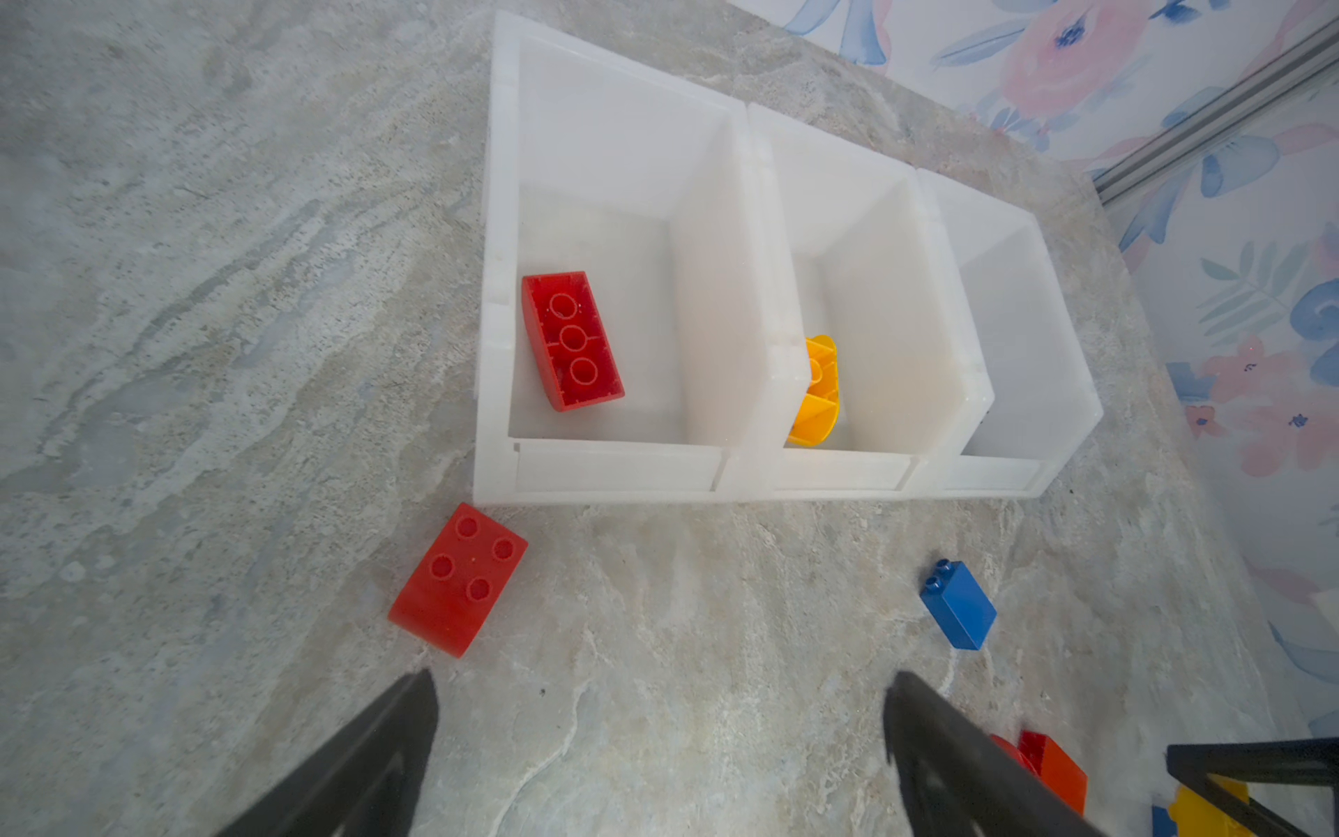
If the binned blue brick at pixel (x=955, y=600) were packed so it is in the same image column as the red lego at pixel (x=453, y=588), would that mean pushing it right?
No
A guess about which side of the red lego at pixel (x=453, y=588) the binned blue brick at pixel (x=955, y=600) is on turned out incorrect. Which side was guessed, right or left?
Left
